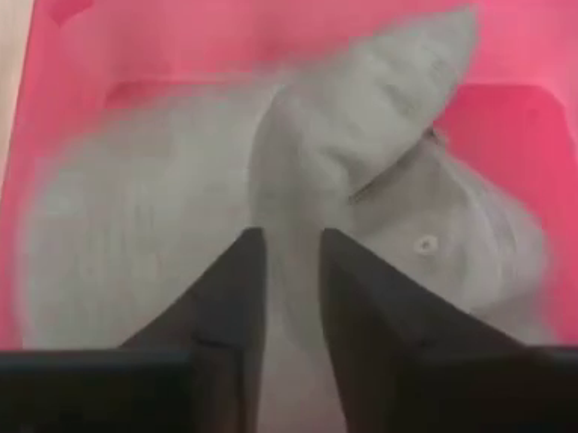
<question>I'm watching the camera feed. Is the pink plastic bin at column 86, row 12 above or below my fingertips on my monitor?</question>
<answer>above</answer>
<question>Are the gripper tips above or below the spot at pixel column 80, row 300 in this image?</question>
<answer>above</answer>
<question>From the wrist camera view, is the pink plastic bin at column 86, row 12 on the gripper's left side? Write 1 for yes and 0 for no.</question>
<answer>1</answer>
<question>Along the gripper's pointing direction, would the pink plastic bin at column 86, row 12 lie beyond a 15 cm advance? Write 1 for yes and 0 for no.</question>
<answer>0</answer>
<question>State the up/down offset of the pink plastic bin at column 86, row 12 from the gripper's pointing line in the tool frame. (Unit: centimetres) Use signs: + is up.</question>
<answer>4.4</answer>
